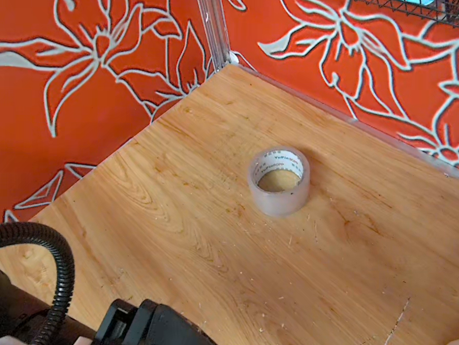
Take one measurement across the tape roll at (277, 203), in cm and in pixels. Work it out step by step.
Real size ≈ 10.5 cm
Opposite edges: (279, 147), (279, 216)
Size in the image = 216 - 147 = 69 px
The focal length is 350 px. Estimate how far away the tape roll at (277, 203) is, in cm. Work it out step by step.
Distance from the camera = focal length × real size / size in the image = 350 × 10.5 / 69 = 53.3 cm
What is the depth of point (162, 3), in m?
0.672
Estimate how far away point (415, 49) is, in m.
0.470
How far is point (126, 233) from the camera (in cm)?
57.5
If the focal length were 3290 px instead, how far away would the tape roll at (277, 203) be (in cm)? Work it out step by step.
Distance from the camera = focal length × real size / size in the image = 3290 × 10.5 / 69 = 500.7 cm
